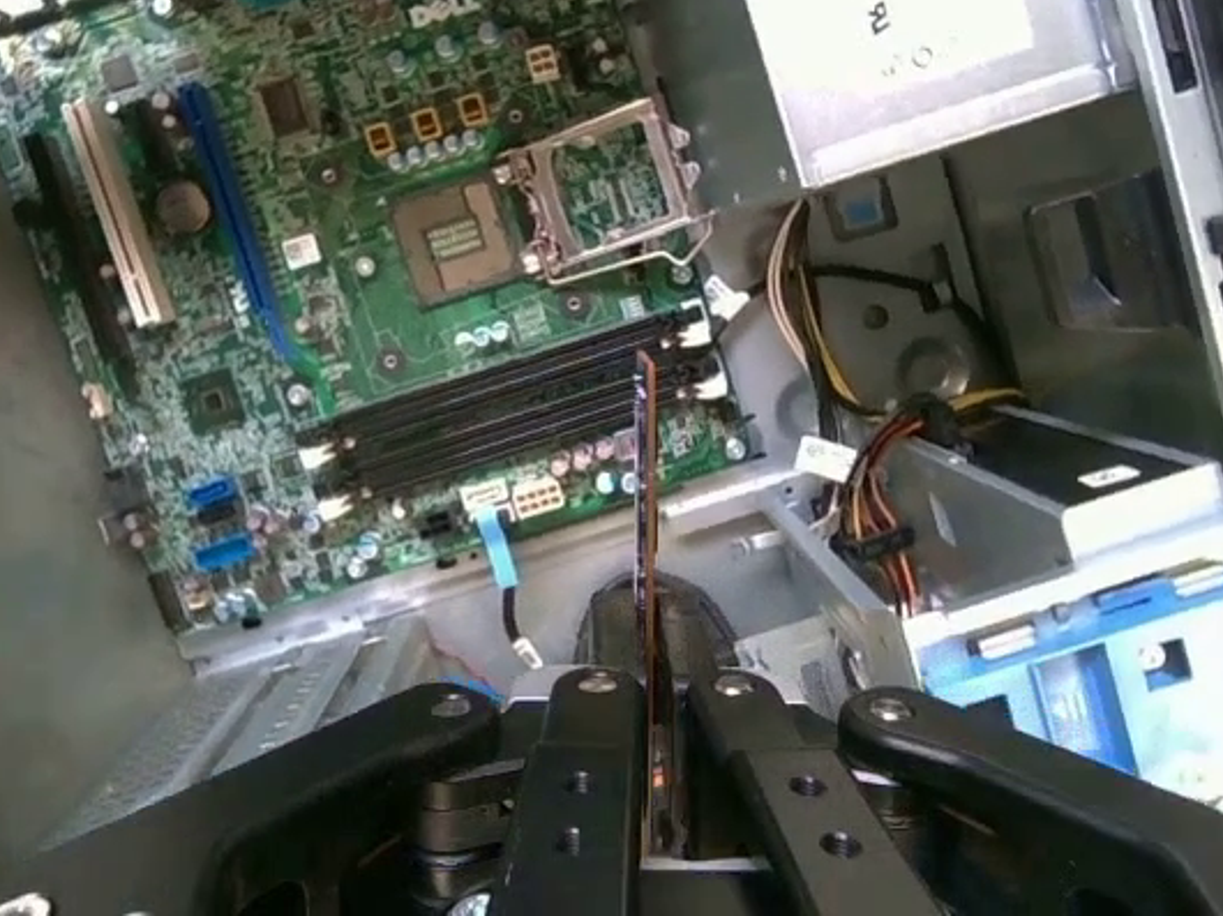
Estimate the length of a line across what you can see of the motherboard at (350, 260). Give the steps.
Physical size: about 24.8 cm
Endpoints: (69, 346), (683, 160)
Size in pixels = sqrt((683 - 69)^2 + (346 - 160)^2) = 642 px
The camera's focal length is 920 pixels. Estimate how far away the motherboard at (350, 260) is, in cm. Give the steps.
Distance from the camera = focal length * physical size / size in pixels = 920 * 24.8 / 642 = 35.5 cm
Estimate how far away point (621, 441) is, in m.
0.354
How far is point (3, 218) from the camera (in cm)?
34.7
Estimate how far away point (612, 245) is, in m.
0.338
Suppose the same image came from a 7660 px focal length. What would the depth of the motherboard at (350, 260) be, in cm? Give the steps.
Distance from the camera = focal length * physical size / size in pixels = 7660 * 24.8 / 642 = 295.9 cm
